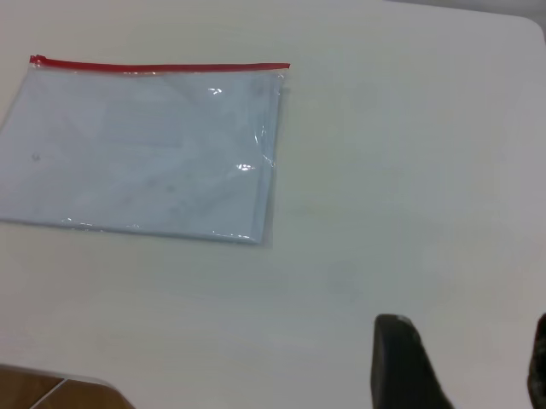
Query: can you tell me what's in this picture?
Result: a clear zip pouch with a red strip along its top lies on a pale tabletop, with dark gripper fingers poking in at the bottom right and a bit of brown at the bottom left.
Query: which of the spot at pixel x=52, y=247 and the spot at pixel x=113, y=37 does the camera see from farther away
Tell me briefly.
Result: The spot at pixel x=113, y=37, by depth.
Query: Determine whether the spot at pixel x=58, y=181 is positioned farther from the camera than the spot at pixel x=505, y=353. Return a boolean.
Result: True
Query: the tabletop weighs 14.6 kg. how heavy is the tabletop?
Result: 14.6 kg
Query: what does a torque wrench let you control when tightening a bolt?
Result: how much torque you apply
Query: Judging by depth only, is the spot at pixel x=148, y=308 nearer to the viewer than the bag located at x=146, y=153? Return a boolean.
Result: True
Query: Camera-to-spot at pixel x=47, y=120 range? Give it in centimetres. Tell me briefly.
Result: Depth: 61.4 centimeters.
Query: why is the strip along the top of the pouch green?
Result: it's not green, it's red
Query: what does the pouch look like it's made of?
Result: clear, shiny plastic
